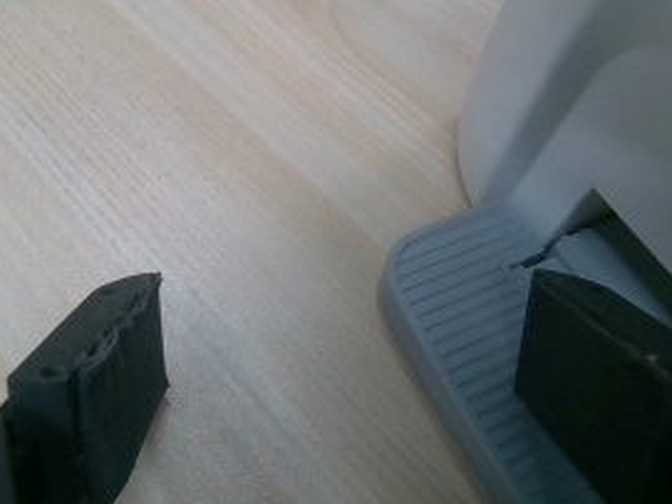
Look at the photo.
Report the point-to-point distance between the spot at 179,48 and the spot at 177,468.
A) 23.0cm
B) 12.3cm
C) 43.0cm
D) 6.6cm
B
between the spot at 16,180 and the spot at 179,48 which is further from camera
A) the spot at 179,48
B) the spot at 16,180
A
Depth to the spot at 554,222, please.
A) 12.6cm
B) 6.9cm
A
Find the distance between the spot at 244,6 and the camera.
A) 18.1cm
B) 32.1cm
A
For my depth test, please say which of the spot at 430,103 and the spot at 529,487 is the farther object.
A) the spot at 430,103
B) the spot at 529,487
A
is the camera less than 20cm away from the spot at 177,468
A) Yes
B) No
A
